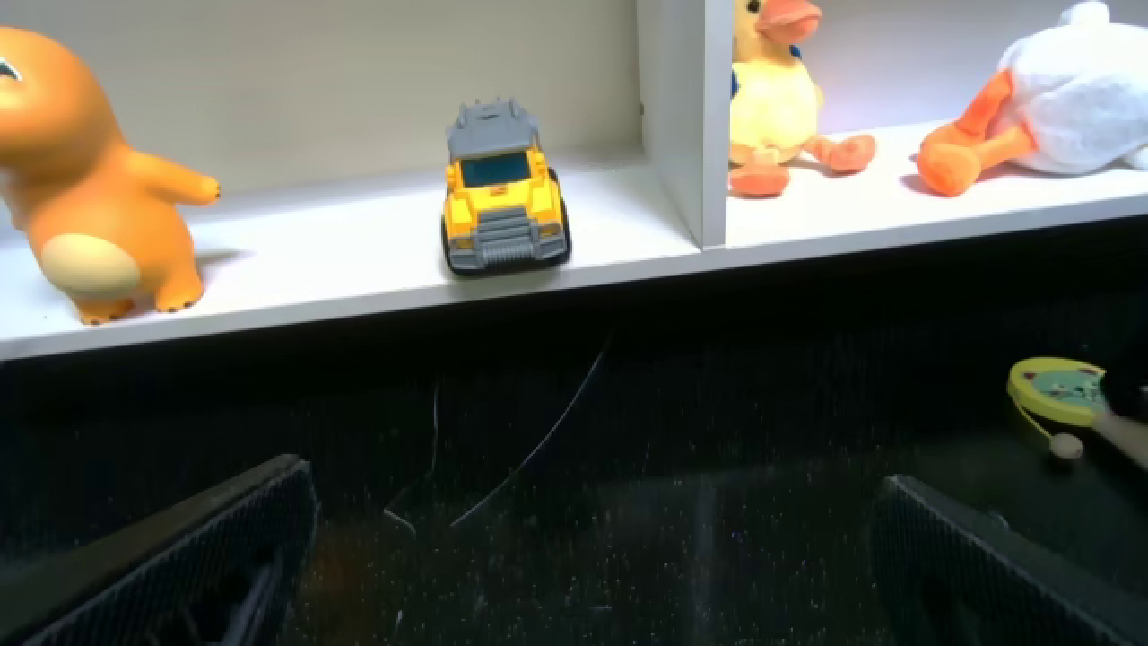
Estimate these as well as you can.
Set the gripper width for the yellow truck: how wide is it? Tell me briefly.

The yellow truck is approximately 2.1 inches in width.

